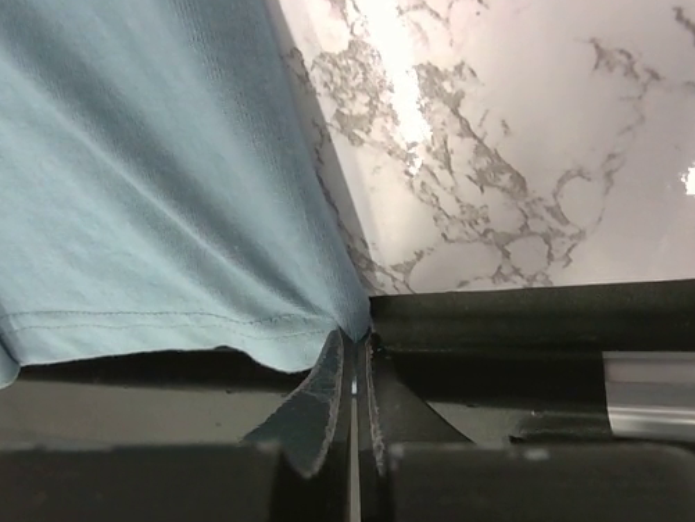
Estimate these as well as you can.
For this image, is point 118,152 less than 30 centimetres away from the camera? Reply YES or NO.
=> YES
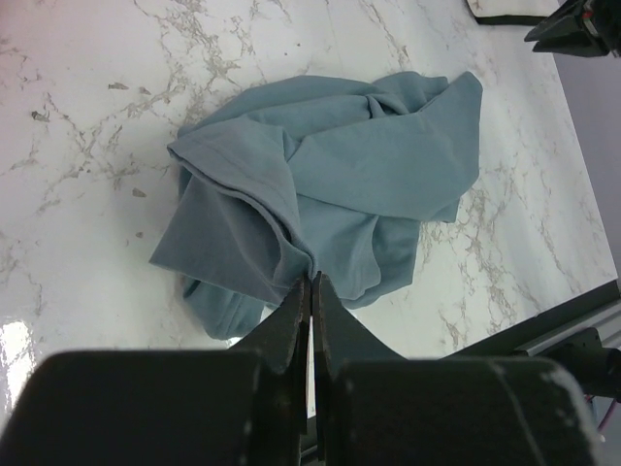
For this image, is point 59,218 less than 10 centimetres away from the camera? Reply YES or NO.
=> NO
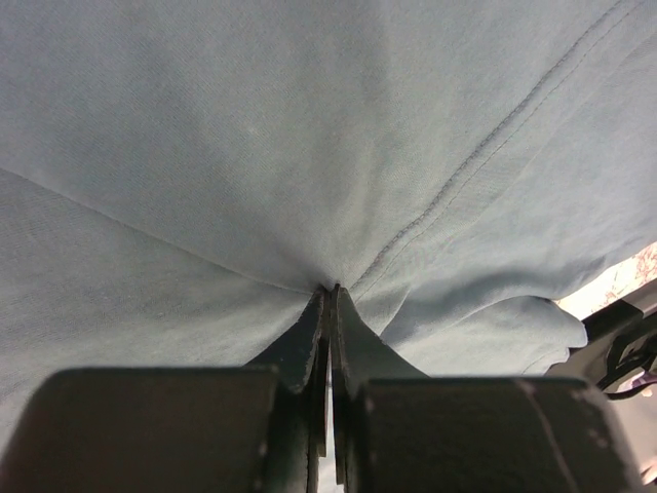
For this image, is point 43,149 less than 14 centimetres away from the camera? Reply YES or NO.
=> YES
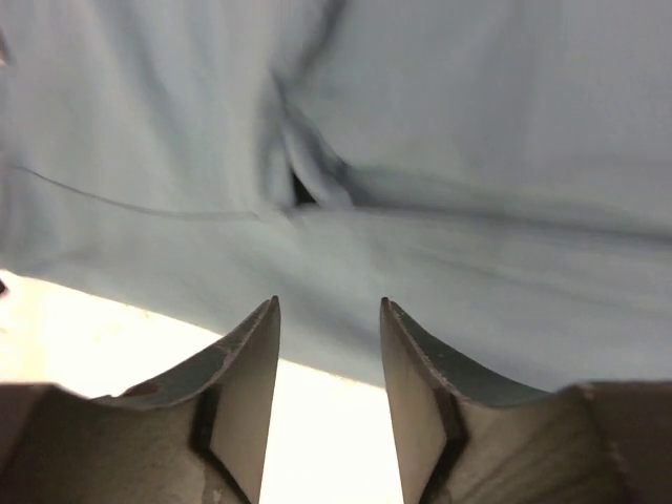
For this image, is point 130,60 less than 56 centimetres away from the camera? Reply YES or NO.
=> YES
